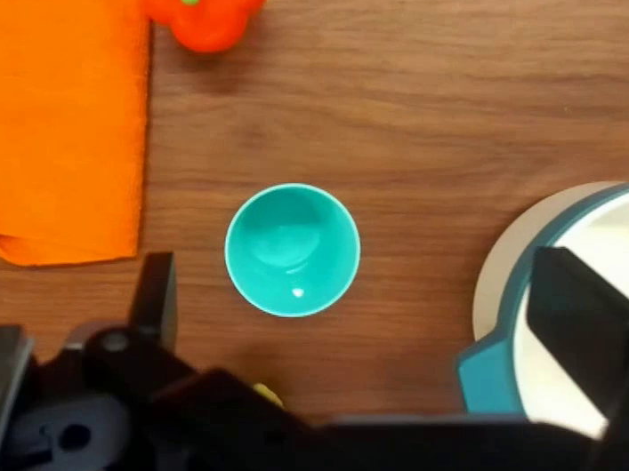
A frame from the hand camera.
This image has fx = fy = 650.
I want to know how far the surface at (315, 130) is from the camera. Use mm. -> 308 millimeters
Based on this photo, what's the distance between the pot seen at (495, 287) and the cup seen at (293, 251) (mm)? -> 91 millimeters
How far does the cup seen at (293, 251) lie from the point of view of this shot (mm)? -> 314 millimeters
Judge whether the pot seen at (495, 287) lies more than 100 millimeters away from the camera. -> yes
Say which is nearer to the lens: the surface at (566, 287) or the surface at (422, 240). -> the surface at (566, 287)
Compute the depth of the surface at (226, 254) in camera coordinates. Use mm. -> 291 millimeters
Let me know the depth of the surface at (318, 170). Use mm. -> 311 millimeters
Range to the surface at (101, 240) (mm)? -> 293 millimeters
